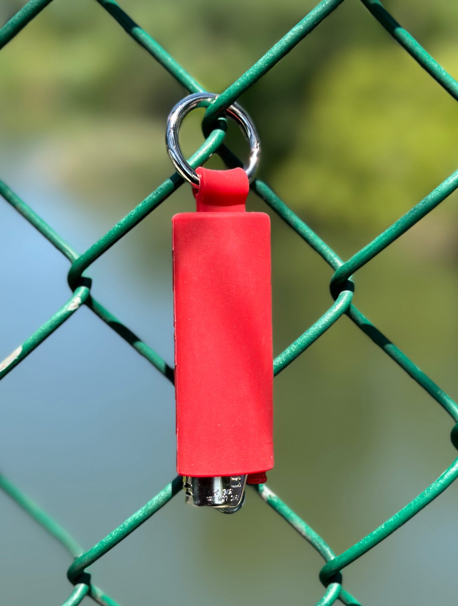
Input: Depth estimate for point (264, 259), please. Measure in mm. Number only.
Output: 265
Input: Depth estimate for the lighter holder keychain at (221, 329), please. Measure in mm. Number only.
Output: 261
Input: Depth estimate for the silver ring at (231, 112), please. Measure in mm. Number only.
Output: 288
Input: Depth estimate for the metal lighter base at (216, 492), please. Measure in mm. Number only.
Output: 265
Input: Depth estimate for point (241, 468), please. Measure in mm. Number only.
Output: 262
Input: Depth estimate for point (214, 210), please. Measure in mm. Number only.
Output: 263
